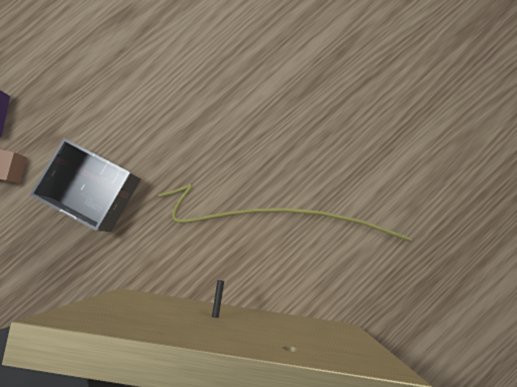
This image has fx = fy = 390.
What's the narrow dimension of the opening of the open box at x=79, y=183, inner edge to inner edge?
5.1 cm
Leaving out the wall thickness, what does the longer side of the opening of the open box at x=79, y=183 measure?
6.1 cm
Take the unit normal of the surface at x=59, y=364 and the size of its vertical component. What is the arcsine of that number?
90°
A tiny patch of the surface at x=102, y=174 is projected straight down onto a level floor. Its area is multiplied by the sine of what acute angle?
90°
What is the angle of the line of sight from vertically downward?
7°
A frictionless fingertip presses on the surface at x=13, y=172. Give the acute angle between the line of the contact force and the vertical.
89°
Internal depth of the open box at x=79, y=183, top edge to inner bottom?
3.1 cm
